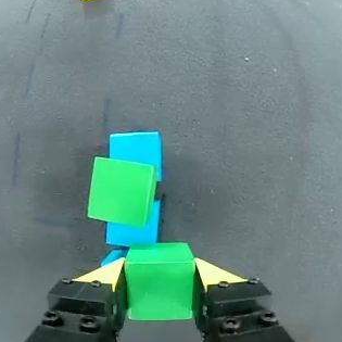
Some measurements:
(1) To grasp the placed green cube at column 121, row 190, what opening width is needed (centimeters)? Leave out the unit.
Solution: 3.2
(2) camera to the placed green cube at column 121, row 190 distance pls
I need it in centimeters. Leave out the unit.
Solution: 10.9
